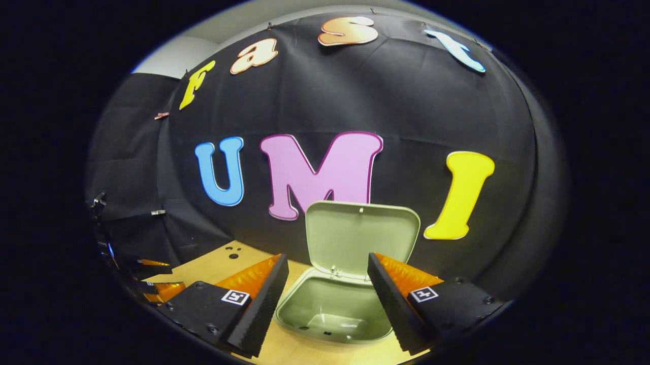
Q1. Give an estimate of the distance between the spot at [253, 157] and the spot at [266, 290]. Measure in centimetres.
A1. Somewhere around 48.2cm.

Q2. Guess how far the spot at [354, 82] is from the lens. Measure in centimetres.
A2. I'd estimate 32.7cm.

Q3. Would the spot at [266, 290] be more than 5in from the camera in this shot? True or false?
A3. False

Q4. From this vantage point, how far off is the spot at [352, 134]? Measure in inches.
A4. Approximately 14.5in.

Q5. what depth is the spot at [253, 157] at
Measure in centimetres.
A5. It's 47.8cm away.

